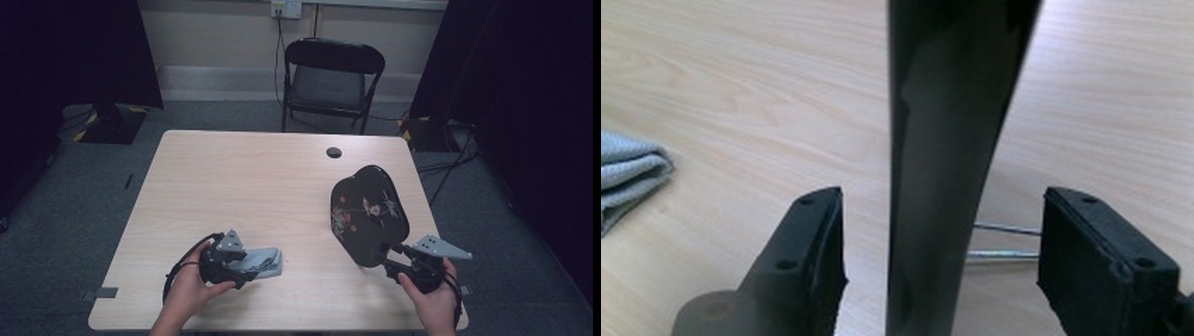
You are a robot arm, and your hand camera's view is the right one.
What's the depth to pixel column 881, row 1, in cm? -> 43.8 cm, roughly.
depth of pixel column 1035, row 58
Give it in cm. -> The camera is 33.0 cm from pixel column 1035, row 58.
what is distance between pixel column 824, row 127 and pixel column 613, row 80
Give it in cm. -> roughly 21.6 cm
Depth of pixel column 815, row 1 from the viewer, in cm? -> About 46.1 cm.
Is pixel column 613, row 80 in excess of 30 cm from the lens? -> yes
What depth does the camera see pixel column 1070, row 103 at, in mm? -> About 289 mm from the camera.
